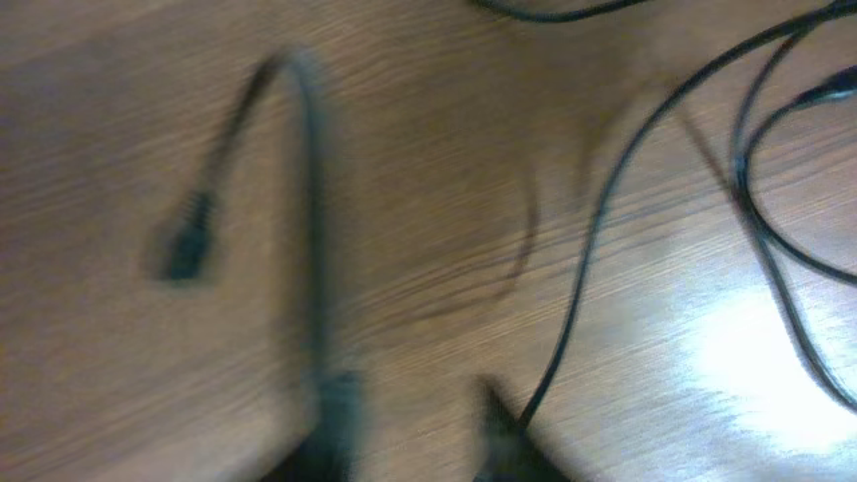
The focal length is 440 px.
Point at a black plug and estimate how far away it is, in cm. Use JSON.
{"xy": [192, 241], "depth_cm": 29.4}
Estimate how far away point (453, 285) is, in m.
0.30
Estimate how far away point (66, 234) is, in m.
0.29
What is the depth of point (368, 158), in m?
0.30
